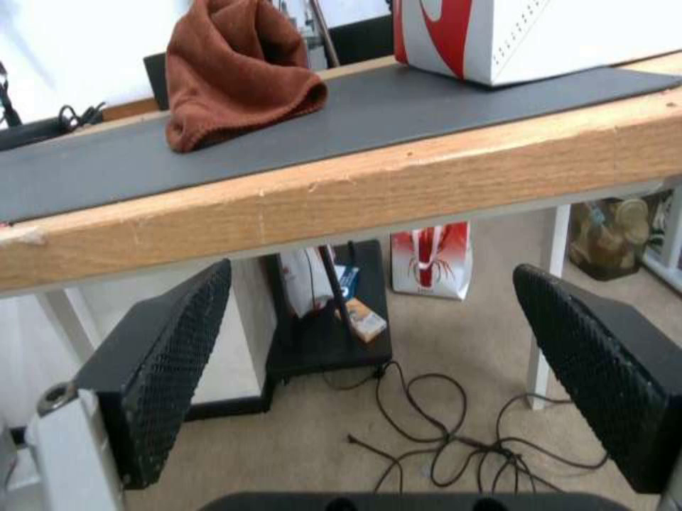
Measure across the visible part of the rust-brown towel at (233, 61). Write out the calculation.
Physical span ≈ 12.5 cm
Edges: (167, 83), (302, 40)
Apparent span = √((302 - 167)² + (83 - 40)²) = 142 px
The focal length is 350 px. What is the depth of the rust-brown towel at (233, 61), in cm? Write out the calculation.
Distance = focal length × physical span / apparent span = 350 × 12.5 / 142 = 30.8 cm
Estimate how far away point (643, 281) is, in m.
1.304
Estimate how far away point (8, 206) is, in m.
0.235
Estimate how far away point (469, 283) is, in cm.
144.0
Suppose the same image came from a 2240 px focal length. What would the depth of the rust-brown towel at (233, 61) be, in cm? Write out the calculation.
Distance = focal length × physical span / apparent span = 2240 × 12.5 / 142 = 197.2 cm
